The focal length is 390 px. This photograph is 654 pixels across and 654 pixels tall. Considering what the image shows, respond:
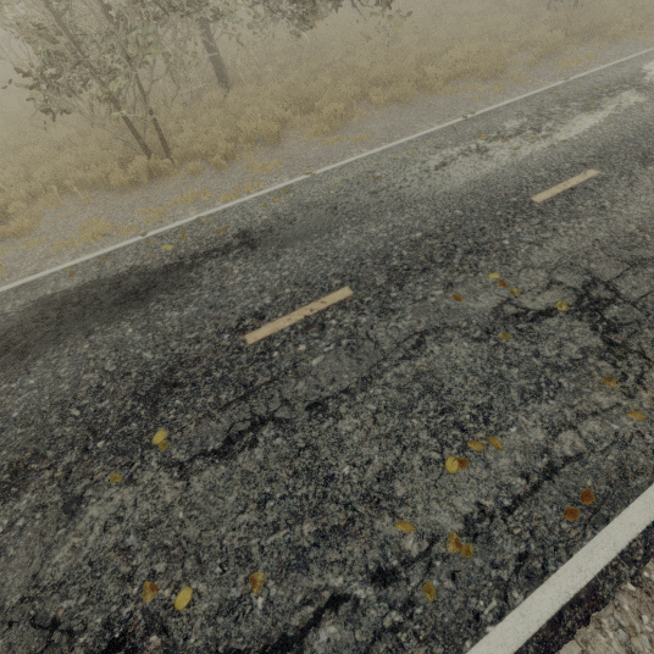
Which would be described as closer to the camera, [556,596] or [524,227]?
[556,596]

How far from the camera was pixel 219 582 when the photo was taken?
323 centimetres

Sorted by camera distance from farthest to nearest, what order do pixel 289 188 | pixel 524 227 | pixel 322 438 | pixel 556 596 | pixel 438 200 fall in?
pixel 289 188 > pixel 438 200 > pixel 524 227 > pixel 322 438 > pixel 556 596

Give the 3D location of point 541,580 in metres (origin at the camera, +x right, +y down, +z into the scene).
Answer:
(1.63, 1.91, 2.96)

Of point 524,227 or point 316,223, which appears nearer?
point 524,227

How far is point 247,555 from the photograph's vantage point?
332 centimetres

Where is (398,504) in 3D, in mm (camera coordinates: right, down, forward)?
(625, 1527, 3414)

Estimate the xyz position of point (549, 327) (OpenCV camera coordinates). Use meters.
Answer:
(2.58, 0.00, 4.39)

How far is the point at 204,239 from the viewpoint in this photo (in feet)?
21.9

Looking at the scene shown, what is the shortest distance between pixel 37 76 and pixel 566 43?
49.2ft

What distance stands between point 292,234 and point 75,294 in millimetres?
3411

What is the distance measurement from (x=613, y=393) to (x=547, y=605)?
2.08m

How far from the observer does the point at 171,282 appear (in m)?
5.93

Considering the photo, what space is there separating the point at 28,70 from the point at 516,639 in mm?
11798

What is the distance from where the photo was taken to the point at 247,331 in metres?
4.97

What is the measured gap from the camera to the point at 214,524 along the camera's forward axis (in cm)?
351

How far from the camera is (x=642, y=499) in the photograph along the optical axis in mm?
3200

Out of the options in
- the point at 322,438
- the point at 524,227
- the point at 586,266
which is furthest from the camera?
the point at 524,227

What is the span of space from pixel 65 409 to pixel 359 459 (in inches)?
132

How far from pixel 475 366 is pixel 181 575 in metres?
3.32

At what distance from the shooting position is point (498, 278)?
16.4ft

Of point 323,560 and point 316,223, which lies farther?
point 316,223

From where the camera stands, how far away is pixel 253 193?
7.94m
